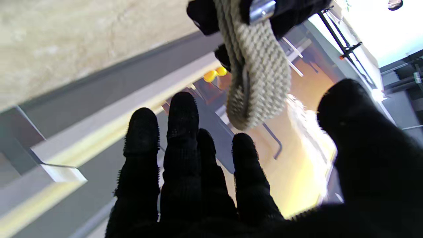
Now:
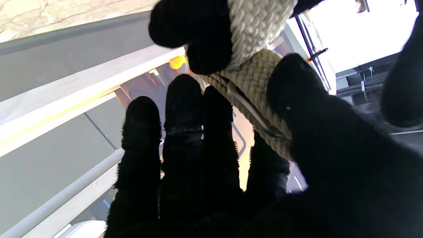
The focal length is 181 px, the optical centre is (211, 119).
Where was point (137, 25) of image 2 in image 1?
[175, 49]
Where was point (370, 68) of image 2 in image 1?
[421, 57]
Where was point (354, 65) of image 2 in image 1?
[402, 56]
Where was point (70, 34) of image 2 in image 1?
[126, 64]
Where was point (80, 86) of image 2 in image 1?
[136, 104]
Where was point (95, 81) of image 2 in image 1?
[146, 98]
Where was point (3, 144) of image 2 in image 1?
[87, 151]
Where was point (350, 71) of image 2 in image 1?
[398, 63]
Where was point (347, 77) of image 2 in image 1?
[395, 70]
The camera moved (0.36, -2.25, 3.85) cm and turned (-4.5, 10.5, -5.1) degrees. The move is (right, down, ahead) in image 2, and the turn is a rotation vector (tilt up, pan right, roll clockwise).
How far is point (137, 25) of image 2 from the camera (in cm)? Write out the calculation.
In image 1: (175, 49)
Lens distortion: small
Corrected for the turn = (175, 49) rotated by (4.5, -10.5, 5.1) degrees = (145, 23)
Parallax in x = 145 − 137 = 8 px, too small to triangulate
Depth ≈ 42.7 cm
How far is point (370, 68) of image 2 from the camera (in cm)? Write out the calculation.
In image 1: (421, 57)
Lens distortion: too large to triangulate
Depth ≈ 383.1 cm
